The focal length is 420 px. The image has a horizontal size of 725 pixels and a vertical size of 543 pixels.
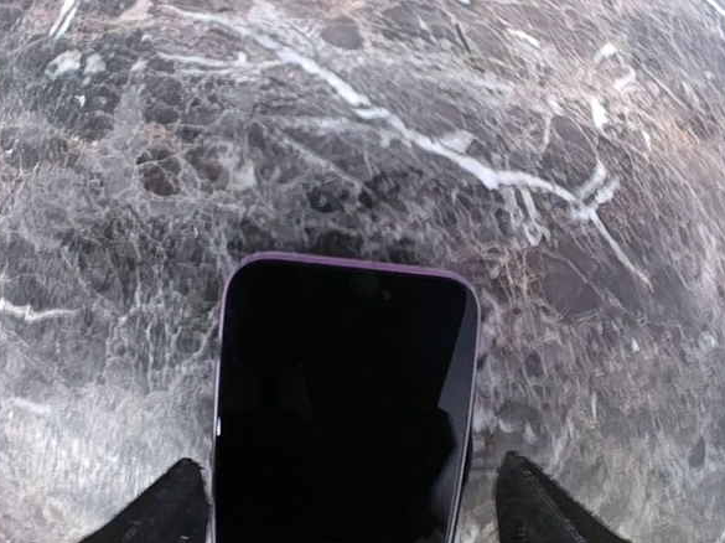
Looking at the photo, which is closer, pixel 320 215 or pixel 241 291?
pixel 241 291

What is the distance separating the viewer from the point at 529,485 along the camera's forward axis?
7.8 cm

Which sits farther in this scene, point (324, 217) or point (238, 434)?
point (324, 217)

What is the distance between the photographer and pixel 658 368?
14.9 centimetres

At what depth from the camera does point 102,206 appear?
12.2 centimetres

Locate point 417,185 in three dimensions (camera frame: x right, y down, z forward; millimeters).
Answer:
(18, -29, 140)

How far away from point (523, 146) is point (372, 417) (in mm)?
111

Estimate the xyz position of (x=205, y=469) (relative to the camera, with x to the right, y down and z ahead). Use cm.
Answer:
(-4.9, 6.3, 11.8)

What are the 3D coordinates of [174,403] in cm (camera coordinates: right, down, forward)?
(-5.8, 4.1, 11.9)

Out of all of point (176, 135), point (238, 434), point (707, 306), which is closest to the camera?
point (238, 434)

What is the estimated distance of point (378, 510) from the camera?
0.11 meters

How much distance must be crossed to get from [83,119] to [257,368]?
0.360ft

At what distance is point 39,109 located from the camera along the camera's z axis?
0.12 metres

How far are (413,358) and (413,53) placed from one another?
11.2cm

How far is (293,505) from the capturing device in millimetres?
106

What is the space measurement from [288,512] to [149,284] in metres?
0.08

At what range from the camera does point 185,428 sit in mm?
119

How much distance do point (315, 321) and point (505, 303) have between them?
0.223 feet

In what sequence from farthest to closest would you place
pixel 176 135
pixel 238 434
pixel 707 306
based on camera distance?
pixel 707 306 > pixel 176 135 > pixel 238 434

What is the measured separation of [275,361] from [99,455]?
0.07 meters

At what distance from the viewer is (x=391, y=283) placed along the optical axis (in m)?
0.11

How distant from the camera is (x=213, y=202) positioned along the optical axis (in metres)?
0.13

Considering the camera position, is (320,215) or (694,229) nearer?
(320,215)
